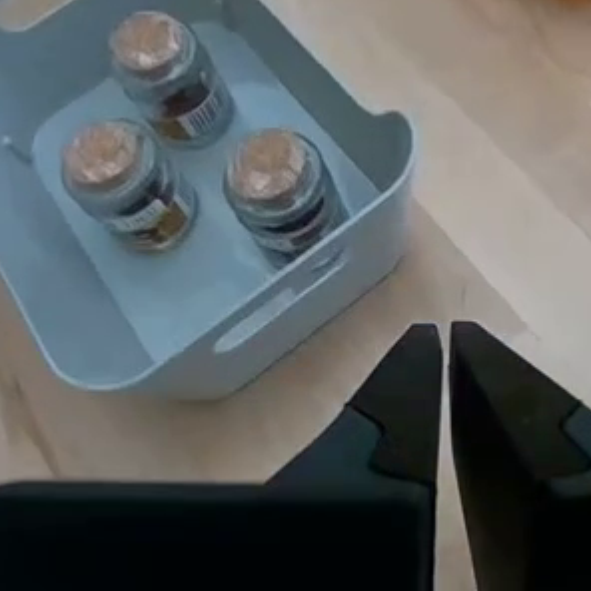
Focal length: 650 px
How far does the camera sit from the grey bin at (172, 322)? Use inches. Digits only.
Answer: 11.0
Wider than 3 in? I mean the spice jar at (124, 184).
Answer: no
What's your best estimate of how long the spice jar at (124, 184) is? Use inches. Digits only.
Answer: 2.4
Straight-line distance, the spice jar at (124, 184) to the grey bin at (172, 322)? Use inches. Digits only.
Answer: 2.6
